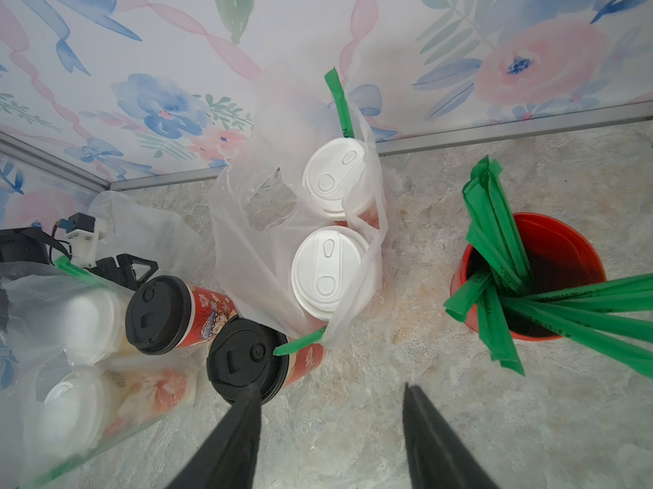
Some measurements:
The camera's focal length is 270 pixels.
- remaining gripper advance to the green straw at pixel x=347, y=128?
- The green straw at pixel x=347, y=128: 24.8cm.
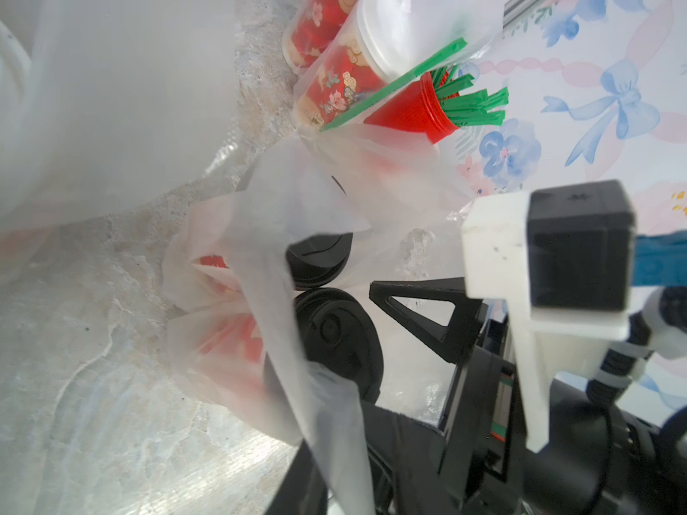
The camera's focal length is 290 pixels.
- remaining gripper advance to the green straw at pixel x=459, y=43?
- The green straw at pixel x=459, y=43: 27.7cm.
